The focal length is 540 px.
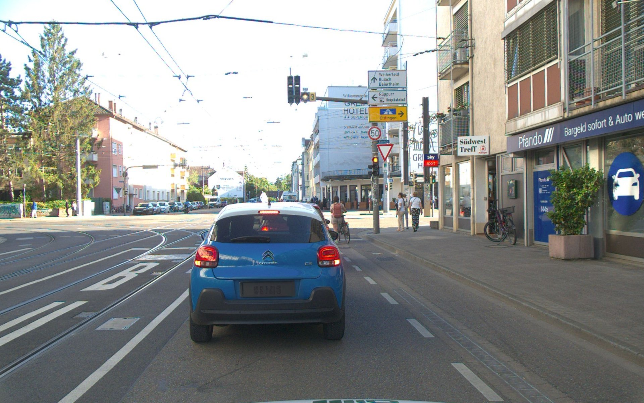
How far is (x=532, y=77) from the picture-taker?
13214mm

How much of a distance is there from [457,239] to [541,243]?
3507 mm

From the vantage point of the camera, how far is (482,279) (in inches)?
373

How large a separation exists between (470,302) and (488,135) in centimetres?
1055

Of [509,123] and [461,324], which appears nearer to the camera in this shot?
[461,324]

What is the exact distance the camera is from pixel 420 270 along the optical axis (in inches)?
465

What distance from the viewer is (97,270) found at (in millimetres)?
12114

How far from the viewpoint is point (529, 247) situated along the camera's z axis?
14.3m

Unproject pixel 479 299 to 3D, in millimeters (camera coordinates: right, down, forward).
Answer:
(2353, 1483, 8363)

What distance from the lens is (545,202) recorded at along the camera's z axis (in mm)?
14154

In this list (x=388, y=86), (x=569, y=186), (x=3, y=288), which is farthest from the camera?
(x=388, y=86)

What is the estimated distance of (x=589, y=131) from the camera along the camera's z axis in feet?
36.4

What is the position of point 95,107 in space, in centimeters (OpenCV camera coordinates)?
(-2625, -969, 6120)

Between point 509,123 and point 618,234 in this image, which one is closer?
point 618,234

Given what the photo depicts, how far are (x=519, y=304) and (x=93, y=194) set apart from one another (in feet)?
226

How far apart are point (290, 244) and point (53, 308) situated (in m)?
4.30

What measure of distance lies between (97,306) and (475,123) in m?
14.4

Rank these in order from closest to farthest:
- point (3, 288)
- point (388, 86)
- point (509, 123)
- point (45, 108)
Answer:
point (3, 288) < point (509, 123) < point (388, 86) < point (45, 108)

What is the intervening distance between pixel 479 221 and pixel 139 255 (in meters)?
11.2

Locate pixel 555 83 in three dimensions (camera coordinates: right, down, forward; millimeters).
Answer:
(5163, -2457, 12223)

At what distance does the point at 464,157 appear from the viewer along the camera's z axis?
2002 centimetres

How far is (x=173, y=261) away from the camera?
13.5 meters

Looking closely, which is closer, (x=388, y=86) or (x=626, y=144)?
(x=626, y=144)
